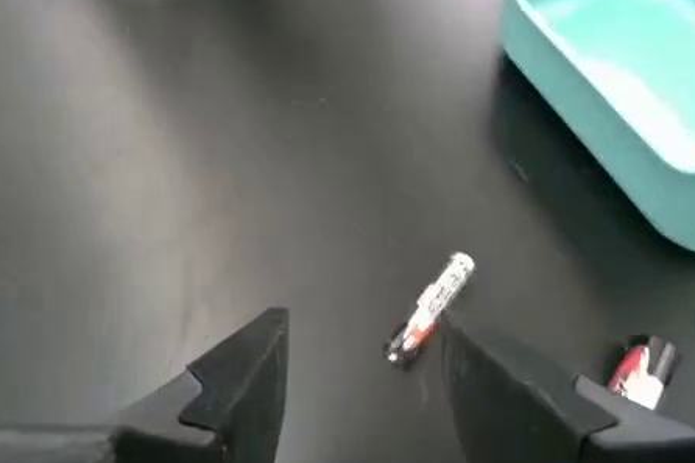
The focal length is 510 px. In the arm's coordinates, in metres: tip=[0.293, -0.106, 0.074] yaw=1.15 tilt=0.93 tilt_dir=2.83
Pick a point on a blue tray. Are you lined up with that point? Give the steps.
Blue tray: at (661, 47)
Going straight down, the gripper lands at: (385, 419)
Gap right in the picture ≈ 0.135 m
Gap up in the picture ≈ 0.153 m
Picture right, in the arm's axes = (cos(yaw), sin(yaw)) = (cos(1.15), sin(1.15)) = (0.408, 0.913)
Picture up, in the arm's axes = (-sin(yaw), cos(yaw)) = (-0.913, 0.408)
Move = gap right × picture right + gap up × picture up = 0.135 × (0.408, 0.913) + 0.153 × (-0.913, 0.408) = (-0.085, 0.186) m
Target = tip + move = (0.293, -0.106) + (-0.085, 0.186) = (0.208, 0.080) m
Length of the move = √((-0.085)² + 0.186²) = 0.205 m
Lined up (within 0.02 m)? 0.205 ≥ 0.02, so no
